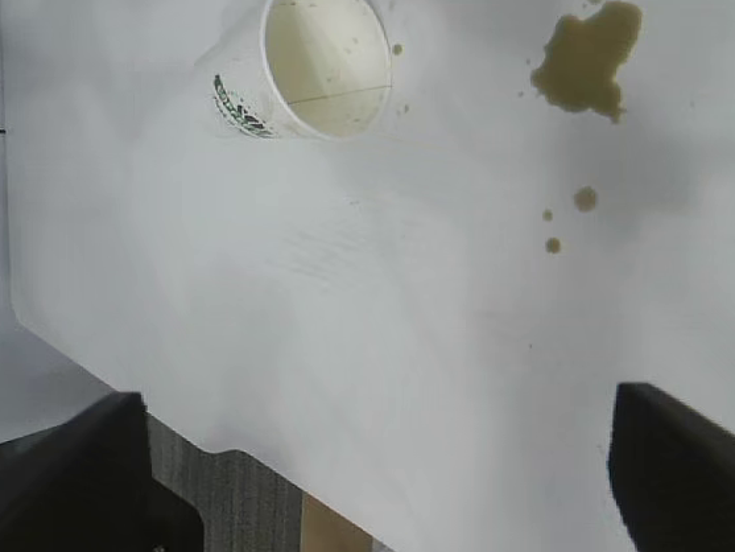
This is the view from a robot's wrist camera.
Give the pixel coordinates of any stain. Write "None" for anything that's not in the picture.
(586, 61)
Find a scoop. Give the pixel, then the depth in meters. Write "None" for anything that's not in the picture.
None
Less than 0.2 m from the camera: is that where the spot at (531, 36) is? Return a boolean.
False
